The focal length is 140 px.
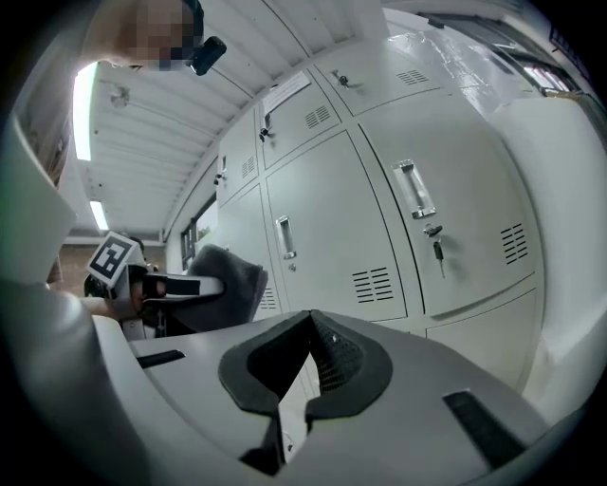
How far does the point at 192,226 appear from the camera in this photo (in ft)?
8.794

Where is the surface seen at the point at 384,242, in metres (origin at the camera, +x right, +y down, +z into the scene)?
(0.139, 0.001, 0.239)

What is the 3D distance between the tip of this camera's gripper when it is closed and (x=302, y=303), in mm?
236

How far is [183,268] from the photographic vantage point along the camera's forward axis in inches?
113.59

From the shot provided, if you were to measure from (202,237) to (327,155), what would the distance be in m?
2.906

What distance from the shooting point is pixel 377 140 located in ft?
0.804

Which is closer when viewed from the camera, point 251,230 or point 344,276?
point 344,276

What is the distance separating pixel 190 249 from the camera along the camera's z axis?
2723 millimetres

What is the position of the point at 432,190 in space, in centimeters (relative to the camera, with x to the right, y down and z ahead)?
(21.2, -8.7, 18.7)

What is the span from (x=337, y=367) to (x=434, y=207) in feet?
0.851

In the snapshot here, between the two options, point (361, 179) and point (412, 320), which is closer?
point (412, 320)

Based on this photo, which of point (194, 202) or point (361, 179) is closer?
point (361, 179)

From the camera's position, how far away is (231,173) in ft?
1.709

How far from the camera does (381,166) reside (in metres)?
0.243

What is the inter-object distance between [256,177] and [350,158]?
0.303m

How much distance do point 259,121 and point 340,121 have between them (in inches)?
14.74

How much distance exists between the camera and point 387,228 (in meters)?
0.237

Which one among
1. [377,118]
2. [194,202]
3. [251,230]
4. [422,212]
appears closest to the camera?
[422,212]

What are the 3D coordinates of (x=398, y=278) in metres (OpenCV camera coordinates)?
(0.161, 0.064, 0.223)

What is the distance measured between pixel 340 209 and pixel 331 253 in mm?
93

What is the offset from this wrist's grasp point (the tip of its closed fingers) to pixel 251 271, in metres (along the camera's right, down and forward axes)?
(-0.066, -0.015, 0.073)

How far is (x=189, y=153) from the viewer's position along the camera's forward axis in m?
1.489

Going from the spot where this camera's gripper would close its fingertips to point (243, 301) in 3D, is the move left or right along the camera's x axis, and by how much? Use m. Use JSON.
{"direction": "left", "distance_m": 0.077}

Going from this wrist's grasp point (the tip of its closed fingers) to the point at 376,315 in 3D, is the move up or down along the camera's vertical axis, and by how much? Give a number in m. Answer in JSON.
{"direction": "down", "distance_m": 0.086}

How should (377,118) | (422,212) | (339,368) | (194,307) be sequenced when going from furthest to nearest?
(377,118) > (422,212) > (194,307) > (339,368)

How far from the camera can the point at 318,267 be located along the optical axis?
12.04 inches

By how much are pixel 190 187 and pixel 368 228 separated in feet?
9.017
